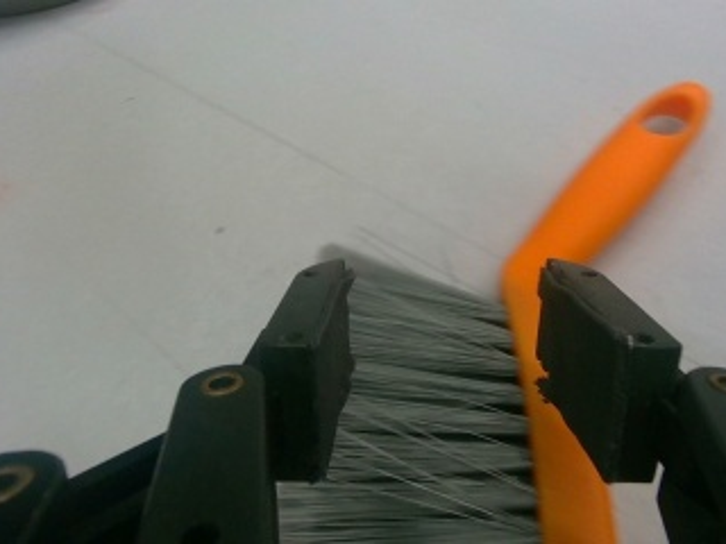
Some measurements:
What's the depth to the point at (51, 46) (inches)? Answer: 11.3 in
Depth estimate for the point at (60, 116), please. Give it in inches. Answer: 9.8 in
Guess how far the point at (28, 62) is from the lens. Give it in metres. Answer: 0.282 m
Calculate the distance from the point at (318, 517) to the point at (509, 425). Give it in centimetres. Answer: 5.2 cm
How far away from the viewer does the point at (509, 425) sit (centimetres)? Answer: 12.5 cm
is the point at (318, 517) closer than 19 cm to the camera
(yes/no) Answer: Yes
